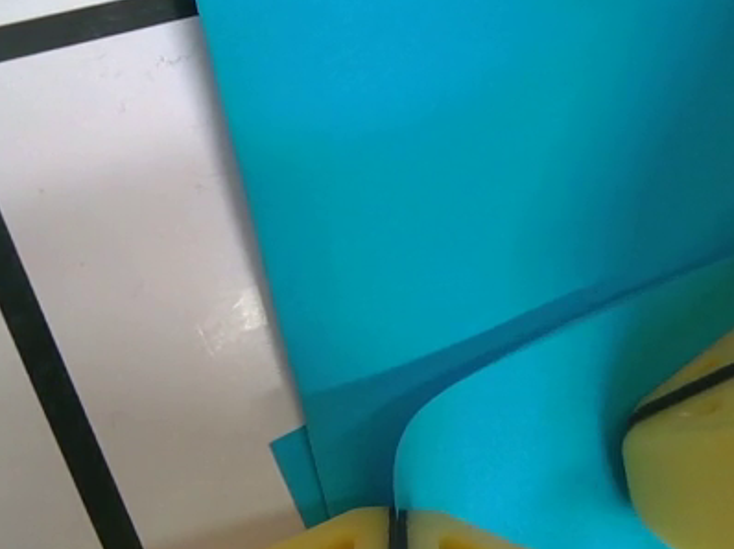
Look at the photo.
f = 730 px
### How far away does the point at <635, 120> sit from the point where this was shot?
11.4 centimeters or so.

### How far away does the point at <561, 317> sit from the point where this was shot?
10.7 centimeters or so.

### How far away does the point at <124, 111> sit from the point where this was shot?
8.8 centimeters or so.

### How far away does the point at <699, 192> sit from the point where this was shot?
11.8 centimeters or so.

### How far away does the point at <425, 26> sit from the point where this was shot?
10.2 centimeters or so.

